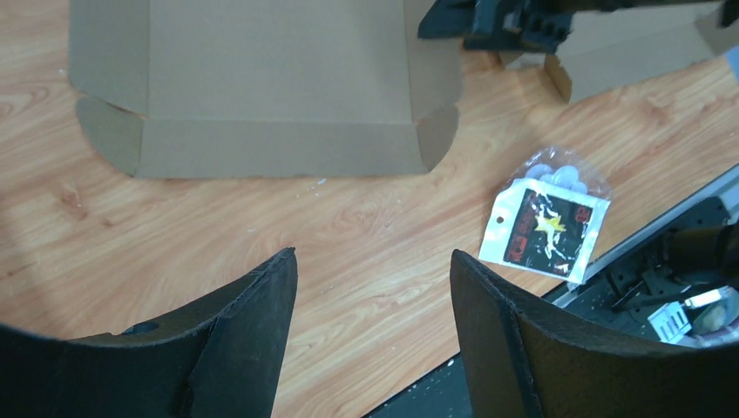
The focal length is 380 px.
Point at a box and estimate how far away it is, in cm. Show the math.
Pixel: (250, 87)
Edges: (76, 88), (461, 88)
Size in pixels = 461 − 76 = 385 px
Real size ≈ 34.9 cm
Depth = focal length × real size / size in pixels = 380 × 34.9 / 385 = 34.4 cm
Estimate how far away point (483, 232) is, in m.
0.397
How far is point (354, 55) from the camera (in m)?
0.388
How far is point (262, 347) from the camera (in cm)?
10.4
